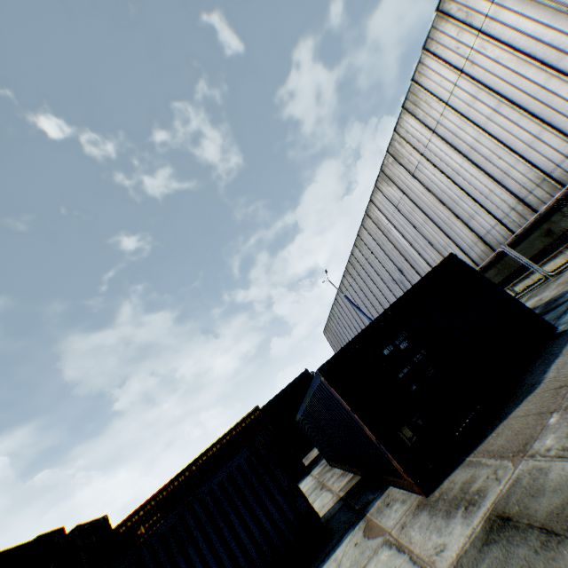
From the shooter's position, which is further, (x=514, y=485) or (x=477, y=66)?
(x=477, y=66)

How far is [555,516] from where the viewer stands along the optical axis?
2.99 metres

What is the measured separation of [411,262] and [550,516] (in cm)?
2030

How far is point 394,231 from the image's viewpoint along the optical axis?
2206cm

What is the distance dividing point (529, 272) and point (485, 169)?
5.45 m

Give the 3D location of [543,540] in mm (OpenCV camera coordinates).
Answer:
(2632, 2596, 2879)

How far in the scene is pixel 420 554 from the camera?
413cm

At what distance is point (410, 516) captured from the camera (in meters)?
5.15

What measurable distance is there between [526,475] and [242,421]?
21609 millimetres

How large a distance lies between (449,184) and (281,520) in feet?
57.5

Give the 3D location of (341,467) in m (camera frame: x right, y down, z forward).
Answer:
(2.57, 8.24, 12.77)

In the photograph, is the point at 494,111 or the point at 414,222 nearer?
the point at 494,111

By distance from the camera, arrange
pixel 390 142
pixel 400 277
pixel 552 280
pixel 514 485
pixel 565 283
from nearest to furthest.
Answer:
pixel 514 485 < pixel 565 283 < pixel 552 280 < pixel 390 142 < pixel 400 277

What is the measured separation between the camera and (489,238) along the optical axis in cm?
1525

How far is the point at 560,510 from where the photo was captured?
2996mm

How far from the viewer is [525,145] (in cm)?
1216

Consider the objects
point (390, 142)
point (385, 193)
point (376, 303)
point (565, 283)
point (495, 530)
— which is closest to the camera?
point (495, 530)

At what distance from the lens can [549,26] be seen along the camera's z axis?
10133mm

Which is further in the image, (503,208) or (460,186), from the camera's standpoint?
(460,186)

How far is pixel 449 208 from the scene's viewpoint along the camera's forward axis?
55.1 feet

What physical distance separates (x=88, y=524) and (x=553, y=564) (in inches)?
745

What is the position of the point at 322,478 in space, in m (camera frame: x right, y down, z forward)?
(1.96, 9.89, 14.41)

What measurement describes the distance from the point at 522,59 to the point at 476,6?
10.4 ft
